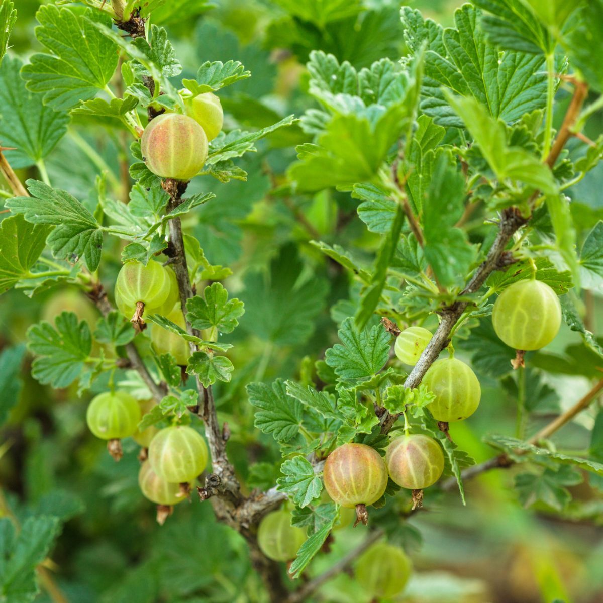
[request] need width of the green leaf at x=473, y=69
(in centimetres)
[reply] The green leaf at x=473, y=69: about 4.3 centimetres.
[request] Say the depth of the green leaf at x=473, y=69. (in centimetres)
[reply] Looks like 25.6 centimetres.
[request] For this image, determine the depth of the ripening gooseberry at x=527, y=314. (in centimetres)
[reply] Its depth is about 23.5 centimetres.
[request] How much jaw opening does the ripening gooseberry at x=527, y=314 require (centimetres)?
[reply] Something like 1.8 centimetres.
[request] The gooseberry cluster at x=183, y=137: how long (centimetres)?
[reply] Best guess, 2.5 centimetres.
